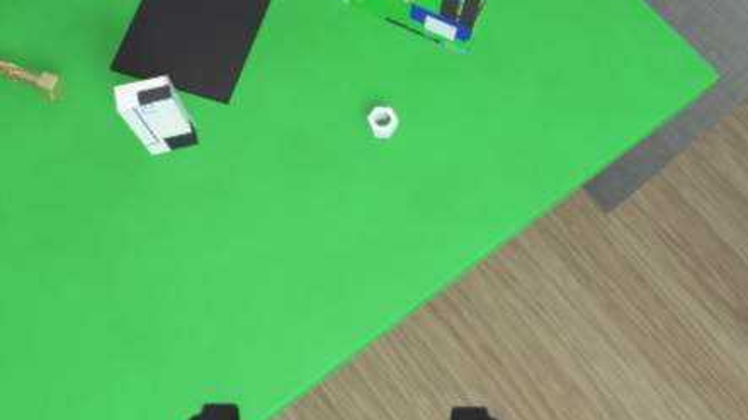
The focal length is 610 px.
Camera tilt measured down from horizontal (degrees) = 70
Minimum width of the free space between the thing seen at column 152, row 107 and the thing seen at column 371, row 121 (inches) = 4
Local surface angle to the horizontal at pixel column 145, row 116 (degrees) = 90
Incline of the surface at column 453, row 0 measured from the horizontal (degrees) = 90
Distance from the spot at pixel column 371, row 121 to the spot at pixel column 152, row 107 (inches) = 5
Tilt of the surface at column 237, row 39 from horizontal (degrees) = 0
